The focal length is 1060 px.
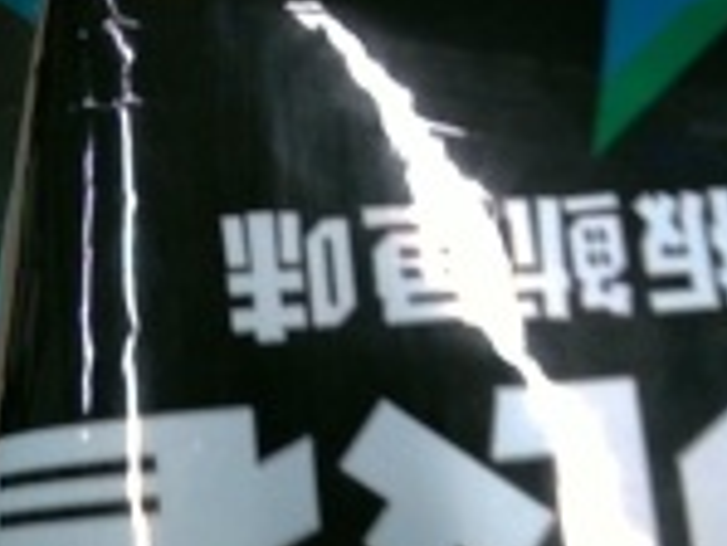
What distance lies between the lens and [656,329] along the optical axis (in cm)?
6.2

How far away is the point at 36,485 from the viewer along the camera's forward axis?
59 millimetres

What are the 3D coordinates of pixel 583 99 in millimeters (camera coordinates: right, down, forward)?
(13, -10, 65)

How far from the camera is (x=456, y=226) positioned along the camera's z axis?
6.2 centimetres

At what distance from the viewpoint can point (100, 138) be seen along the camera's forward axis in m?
0.061

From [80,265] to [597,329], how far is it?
3.0 cm

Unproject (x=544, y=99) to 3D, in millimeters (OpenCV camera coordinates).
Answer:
(10, -10, 64)

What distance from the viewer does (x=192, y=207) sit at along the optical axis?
6.0cm

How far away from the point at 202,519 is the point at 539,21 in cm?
3.5

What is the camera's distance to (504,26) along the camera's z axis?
6.5 centimetres

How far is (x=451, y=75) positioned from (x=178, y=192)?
0.057ft

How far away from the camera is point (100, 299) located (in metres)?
0.059

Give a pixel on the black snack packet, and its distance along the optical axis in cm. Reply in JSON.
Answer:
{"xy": [436, 533], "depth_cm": 5.7}

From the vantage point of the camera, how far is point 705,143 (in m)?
0.065
